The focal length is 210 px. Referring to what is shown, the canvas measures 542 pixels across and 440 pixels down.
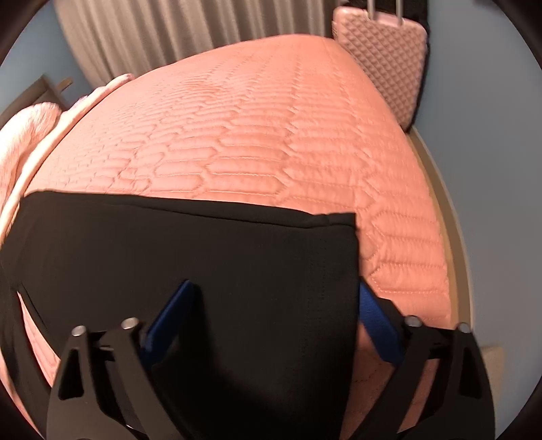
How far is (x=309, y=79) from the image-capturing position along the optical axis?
0.23 metres

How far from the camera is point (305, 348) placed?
0.258ft

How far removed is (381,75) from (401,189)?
874 millimetres

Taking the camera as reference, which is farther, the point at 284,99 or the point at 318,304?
the point at 284,99

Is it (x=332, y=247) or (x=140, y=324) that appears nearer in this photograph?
(x=140, y=324)

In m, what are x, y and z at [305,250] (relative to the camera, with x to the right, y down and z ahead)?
(0.018, 0.015, 0.104)

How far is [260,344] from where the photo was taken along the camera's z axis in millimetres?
83

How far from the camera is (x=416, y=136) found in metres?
0.77

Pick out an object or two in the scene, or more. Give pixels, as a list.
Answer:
- pink suitcase (382, 54)
- floor strip (450, 216)

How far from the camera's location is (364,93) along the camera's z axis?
7.75 inches

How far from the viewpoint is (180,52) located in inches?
35.12

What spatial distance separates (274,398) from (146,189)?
0.17m

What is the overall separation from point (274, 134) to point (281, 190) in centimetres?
6.4

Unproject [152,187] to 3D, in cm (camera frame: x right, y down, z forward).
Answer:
(-9.7, -2.7, 15.1)

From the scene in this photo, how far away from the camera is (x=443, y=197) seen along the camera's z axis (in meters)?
0.59

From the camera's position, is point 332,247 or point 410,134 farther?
point 410,134

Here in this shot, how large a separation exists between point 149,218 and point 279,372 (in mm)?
128

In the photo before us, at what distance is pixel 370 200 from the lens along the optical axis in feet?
0.38
